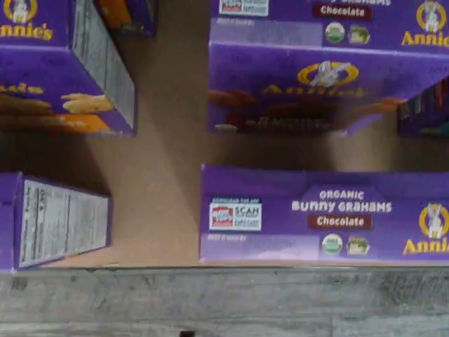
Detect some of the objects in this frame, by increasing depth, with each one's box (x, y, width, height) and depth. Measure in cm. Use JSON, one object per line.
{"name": "purple snack box", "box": [200, 166, 249, 99], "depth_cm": 20.0}
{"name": "purple snack box", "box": [0, 173, 112, 99], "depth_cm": 22.8}
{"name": "purple snack box", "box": [0, 0, 136, 136], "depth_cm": 23.1}
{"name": "purple snack box", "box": [208, 0, 241, 135], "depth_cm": 23.4}
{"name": "purple snack box", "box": [398, 79, 51, 58], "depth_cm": 36.9}

